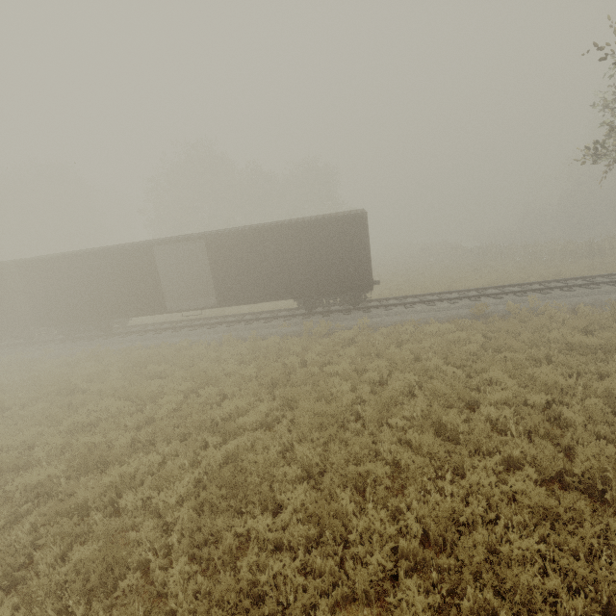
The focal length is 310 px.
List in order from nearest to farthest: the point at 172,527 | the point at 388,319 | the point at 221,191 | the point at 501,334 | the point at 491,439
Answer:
1. the point at 172,527
2. the point at 491,439
3. the point at 501,334
4. the point at 388,319
5. the point at 221,191

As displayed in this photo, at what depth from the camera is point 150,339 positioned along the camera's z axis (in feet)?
53.9

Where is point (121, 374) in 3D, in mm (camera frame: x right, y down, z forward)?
(-7478, 2686, 12367)

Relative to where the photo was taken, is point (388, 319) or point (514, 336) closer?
point (514, 336)

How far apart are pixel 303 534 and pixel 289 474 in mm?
1325

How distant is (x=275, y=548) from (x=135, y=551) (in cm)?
224

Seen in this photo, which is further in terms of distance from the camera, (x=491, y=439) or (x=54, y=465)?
(x=54, y=465)

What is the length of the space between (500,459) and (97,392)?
12031 millimetres

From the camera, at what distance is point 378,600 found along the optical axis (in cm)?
393

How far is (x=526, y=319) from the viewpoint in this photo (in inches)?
473

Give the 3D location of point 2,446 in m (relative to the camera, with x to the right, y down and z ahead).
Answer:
(-7.96, 3.60, 8.02)

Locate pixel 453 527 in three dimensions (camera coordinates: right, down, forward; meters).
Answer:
(2.03, 3.06, 4.29)

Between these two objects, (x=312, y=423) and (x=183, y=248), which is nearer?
(x=312, y=423)

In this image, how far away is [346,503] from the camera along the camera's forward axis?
4.80 metres

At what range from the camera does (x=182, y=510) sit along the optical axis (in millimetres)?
5074

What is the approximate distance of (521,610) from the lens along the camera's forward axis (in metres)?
3.39

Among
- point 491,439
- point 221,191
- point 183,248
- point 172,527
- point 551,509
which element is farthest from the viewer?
point 221,191

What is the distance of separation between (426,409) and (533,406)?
2.54 m

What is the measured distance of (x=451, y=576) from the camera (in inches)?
149

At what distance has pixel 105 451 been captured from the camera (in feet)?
23.1
